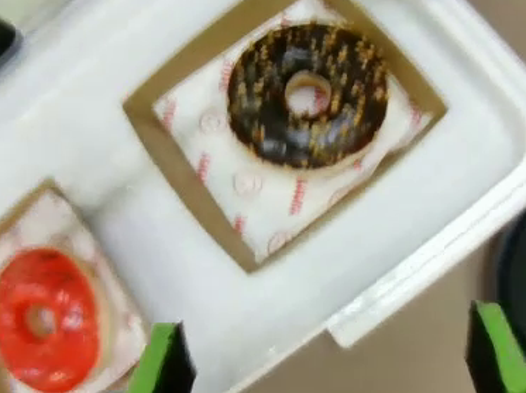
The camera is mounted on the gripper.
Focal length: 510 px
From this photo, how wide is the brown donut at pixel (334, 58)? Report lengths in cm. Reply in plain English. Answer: 8.9 cm, roughly.
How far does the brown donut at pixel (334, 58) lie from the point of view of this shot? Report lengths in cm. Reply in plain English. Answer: 27.8 cm or so.
